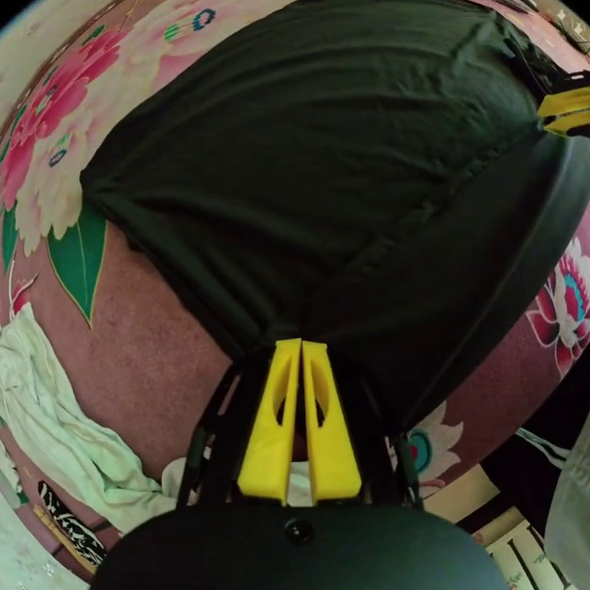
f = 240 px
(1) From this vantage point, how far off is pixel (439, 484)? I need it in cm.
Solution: 15.8 cm
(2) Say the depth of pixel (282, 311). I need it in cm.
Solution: 17.4 cm
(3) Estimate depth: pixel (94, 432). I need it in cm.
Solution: 18.3 cm
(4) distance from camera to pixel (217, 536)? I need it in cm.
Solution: 3.4 cm
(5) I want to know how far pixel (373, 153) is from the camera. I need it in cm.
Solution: 16.7 cm
